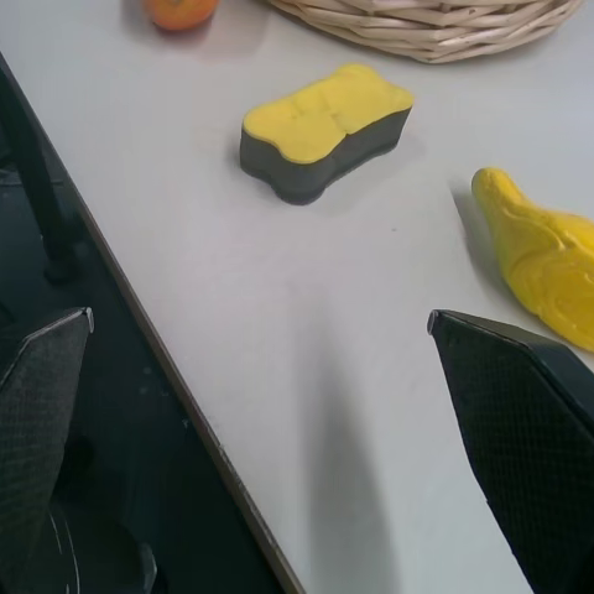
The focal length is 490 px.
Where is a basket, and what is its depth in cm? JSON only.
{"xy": [431, 31], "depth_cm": 23.2}
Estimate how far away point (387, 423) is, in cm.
14.6
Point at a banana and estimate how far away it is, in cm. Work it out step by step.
Pixel: (562, 262)
Edge pixels: (529, 309), (578, 217)
Span in pixels = sqrt((578 - 529)^2 + (309 - 217)^2) = 104 px
Actual span: about 3.4 cm
Depth = focal length * actual span / span in pixels = 490 * 3.4 / 104 = 16.0 cm
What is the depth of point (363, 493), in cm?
13.4
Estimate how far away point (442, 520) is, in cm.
13.0
